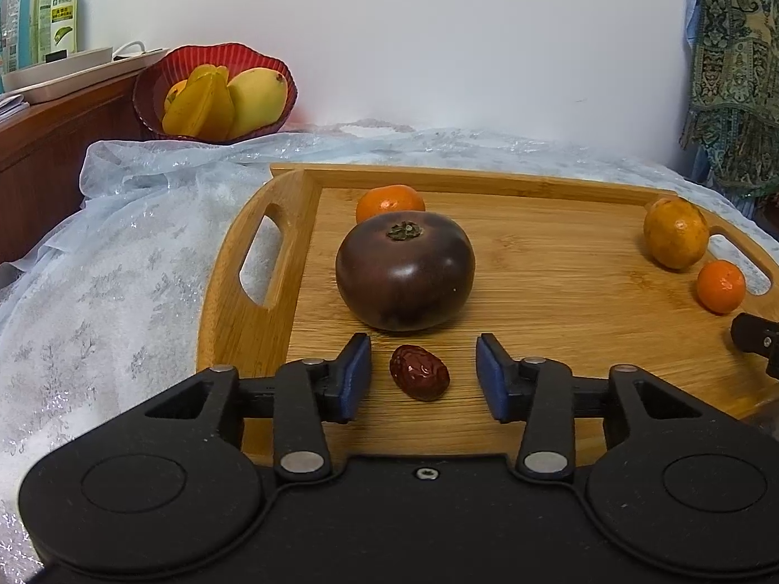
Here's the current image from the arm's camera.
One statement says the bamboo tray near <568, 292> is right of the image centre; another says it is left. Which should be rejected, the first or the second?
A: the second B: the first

A

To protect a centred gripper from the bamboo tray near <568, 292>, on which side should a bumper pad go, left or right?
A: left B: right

B

